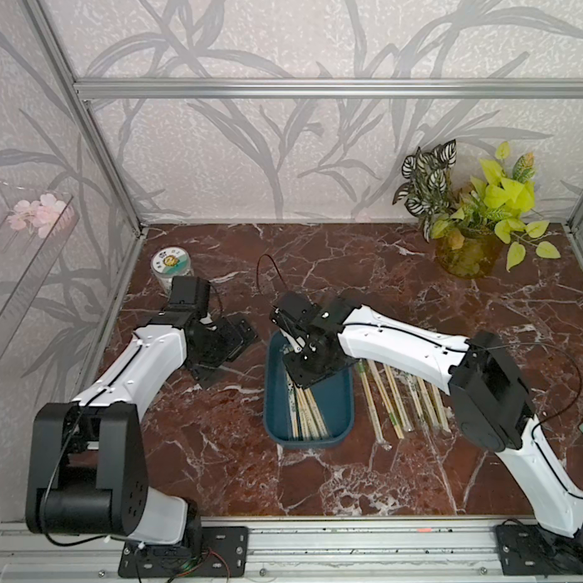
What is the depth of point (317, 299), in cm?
107.4
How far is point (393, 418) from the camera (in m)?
0.89
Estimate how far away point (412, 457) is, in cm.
84.9
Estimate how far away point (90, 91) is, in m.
0.95
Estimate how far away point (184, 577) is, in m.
0.72
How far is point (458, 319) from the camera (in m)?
1.04
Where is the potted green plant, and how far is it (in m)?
(466, 223), 0.981 m
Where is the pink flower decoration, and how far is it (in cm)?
(47, 213), 77.2 cm
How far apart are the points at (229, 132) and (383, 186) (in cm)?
40.0
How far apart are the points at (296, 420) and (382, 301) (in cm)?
33.9
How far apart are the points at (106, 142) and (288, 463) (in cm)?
80.6
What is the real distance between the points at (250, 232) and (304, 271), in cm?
20.1
